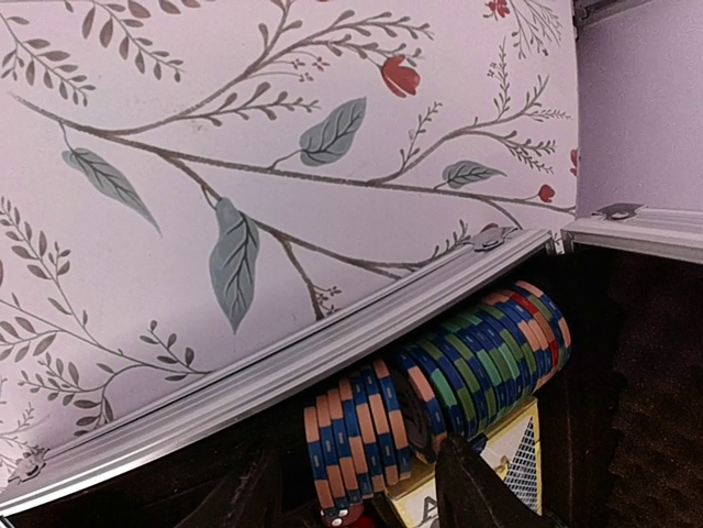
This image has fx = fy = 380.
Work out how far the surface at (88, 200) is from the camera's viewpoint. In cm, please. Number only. 9.3
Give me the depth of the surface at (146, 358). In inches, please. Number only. 4.1
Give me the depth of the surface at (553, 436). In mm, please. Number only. 124
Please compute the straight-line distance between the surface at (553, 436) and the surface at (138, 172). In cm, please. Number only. 17.6
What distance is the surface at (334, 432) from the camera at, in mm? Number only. 90
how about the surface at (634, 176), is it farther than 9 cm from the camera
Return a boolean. true
